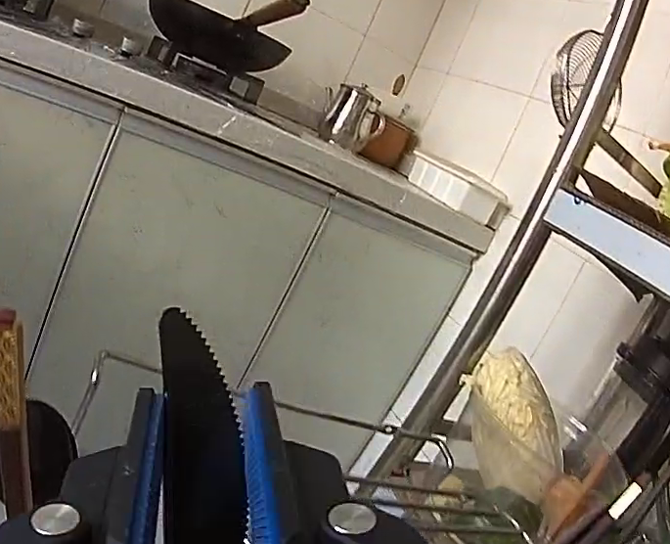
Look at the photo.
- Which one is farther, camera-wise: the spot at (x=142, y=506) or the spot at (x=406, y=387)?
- the spot at (x=406, y=387)
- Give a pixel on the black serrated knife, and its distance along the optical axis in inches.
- (x=197, y=486), 4.3 in
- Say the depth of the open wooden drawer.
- not found
